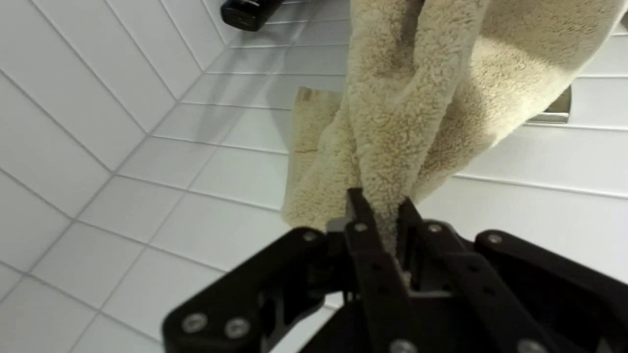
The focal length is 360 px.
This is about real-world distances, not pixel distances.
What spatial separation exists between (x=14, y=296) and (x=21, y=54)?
263mm

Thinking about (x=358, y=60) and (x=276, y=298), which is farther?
(x=358, y=60)

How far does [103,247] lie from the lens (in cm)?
40.9

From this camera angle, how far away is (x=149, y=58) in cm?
51.1

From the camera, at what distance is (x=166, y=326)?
3.16 inches

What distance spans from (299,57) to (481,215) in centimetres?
36.3

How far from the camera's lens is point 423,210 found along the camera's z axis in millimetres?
323

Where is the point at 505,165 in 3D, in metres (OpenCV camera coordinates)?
(0.172, -0.010, 0.325)

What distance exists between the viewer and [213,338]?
79mm

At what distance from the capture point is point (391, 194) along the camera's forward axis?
148 mm

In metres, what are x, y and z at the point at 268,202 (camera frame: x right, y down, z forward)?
(-0.049, 0.027, 0.380)

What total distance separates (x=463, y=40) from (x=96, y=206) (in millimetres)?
473

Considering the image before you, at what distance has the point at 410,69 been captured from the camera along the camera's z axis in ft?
0.49

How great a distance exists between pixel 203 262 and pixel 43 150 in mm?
236

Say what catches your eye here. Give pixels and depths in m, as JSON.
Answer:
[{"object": "beige towel", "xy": [393, 122], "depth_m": 0.145}]

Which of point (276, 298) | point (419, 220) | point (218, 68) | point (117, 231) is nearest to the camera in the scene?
point (276, 298)

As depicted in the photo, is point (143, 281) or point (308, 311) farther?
point (143, 281)

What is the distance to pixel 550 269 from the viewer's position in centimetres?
10.4
